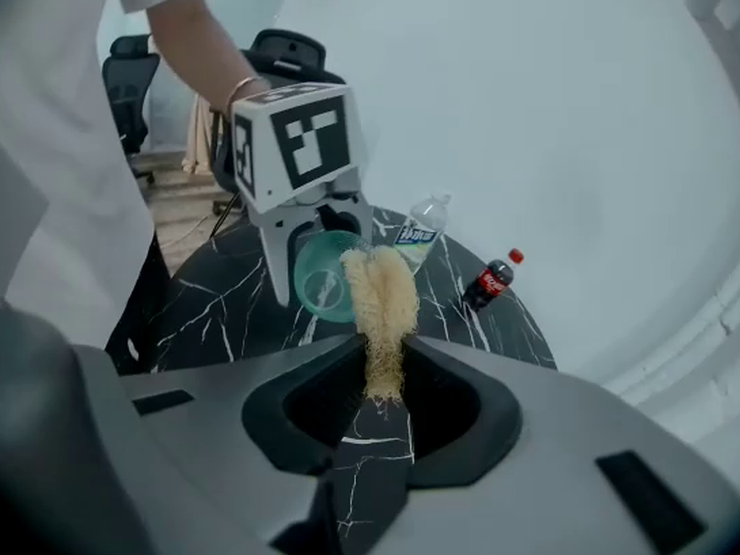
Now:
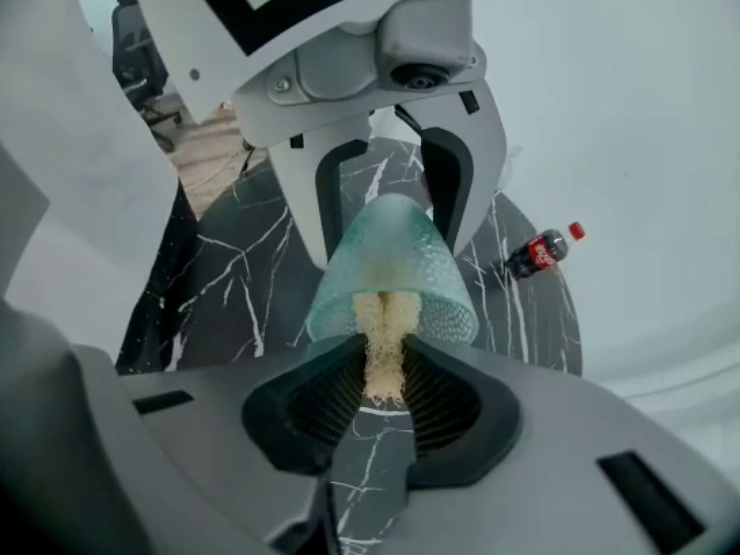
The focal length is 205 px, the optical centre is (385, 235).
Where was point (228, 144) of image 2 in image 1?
[198, 208]
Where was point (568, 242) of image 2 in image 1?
[511, 267]
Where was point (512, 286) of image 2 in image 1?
[472, 317]
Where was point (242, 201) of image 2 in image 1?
[220, 252]
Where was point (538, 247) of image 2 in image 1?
[486, 277]
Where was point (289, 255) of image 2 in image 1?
[262, 300]
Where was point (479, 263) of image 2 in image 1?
[438, 300]
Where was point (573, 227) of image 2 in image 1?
[512, 253]
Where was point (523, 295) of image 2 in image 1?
[484, 323]
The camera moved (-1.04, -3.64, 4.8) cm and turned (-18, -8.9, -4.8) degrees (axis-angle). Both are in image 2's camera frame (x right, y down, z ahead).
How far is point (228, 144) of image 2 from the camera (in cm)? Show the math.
In image 1: (198, 208)
Lens distortion: too large to triangulate
Depth by eye ≈ 105.1 cm
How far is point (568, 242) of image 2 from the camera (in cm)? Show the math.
In image 1: (511, 267)
Lens distortion: too large to triangulate
Depth by eye ≈ 28.1 cm
